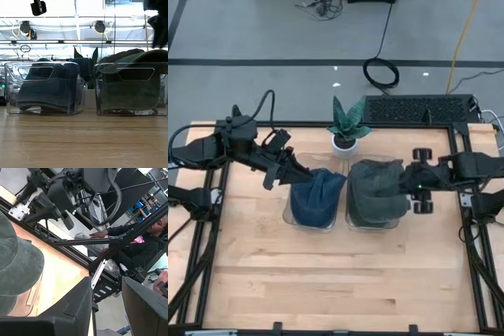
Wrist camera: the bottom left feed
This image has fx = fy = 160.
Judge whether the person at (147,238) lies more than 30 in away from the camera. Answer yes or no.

yes

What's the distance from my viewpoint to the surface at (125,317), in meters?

2.377 m

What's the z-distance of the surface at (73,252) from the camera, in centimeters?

78.7 cm

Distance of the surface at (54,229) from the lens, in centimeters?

78.0 cm

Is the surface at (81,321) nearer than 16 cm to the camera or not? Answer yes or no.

yes

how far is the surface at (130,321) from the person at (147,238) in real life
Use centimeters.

140.8 cm

